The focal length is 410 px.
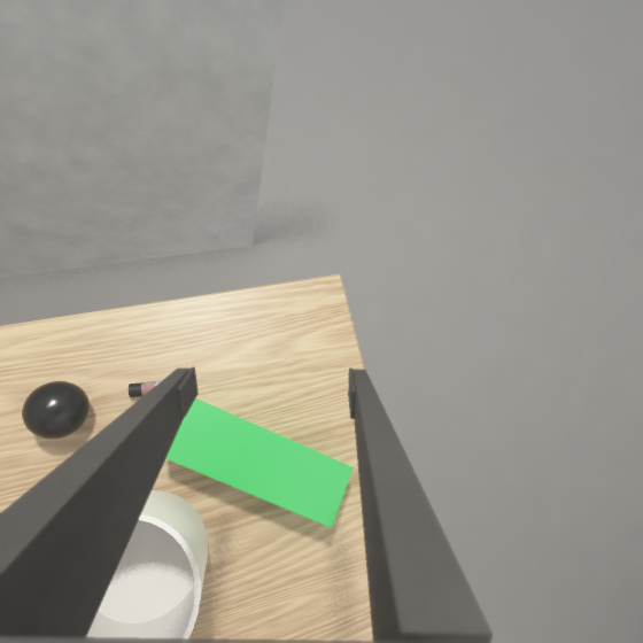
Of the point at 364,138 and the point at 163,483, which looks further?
the point at 364,138

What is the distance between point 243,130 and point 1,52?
0.938 ft

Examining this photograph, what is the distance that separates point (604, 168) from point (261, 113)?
1.30 meters

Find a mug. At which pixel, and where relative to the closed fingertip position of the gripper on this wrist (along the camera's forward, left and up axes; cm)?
(157, 574), offset (11.7, 9.5, -15.3)

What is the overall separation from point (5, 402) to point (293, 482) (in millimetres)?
217

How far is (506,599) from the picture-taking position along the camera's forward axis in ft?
3.08

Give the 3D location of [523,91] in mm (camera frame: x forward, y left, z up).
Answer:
(1358, -671, 766)

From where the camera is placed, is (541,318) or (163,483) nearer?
(163,483)

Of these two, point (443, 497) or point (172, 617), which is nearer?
point (172, 617)

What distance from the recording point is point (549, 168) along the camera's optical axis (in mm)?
1298

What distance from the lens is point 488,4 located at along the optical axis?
142.8 centimetres

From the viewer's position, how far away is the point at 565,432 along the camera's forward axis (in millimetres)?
1078

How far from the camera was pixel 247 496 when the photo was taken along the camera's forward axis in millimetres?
316

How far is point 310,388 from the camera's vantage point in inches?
13.65

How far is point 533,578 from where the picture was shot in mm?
964

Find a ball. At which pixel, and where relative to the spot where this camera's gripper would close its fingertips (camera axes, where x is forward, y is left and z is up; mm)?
[55, 410], offset (97, 154, -34)

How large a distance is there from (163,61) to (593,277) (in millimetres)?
1265

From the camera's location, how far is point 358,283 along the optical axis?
1055 mm

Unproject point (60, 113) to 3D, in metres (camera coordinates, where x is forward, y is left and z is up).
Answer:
(0.504, 0.323, 0.258)

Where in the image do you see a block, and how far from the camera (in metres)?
(261, 463), 0.288 metres
